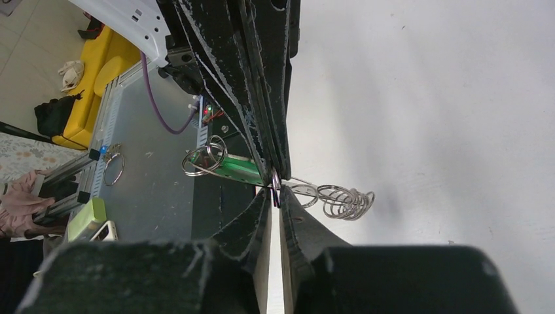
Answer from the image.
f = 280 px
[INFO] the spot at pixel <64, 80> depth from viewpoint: 2.44 m
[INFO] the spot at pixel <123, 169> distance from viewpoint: 0.68 m
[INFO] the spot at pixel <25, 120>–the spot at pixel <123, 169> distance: 2.22 m
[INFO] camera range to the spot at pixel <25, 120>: 2.18 m
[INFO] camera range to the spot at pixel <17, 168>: 1.95 m
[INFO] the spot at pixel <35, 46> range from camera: 2.40 m
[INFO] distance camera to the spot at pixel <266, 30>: 0.12 m
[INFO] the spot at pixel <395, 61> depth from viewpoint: 0.40 m
